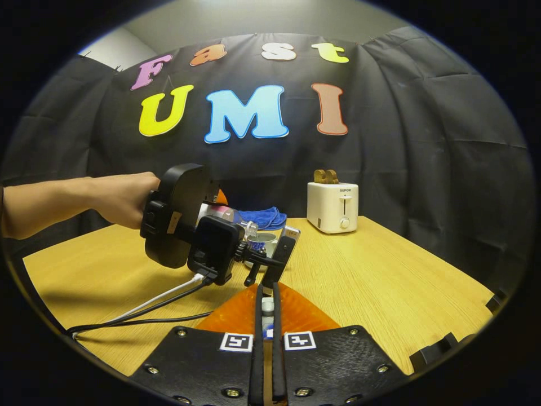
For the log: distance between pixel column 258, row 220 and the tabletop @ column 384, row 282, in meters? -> 0.477 meters
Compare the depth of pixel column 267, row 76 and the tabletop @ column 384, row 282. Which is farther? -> Pixel column 267, row 76
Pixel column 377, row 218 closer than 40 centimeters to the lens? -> Nope
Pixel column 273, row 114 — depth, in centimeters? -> 67.5 centimeters
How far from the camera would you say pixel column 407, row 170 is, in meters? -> 0.623 meters
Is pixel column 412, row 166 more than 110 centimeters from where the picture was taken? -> Nope
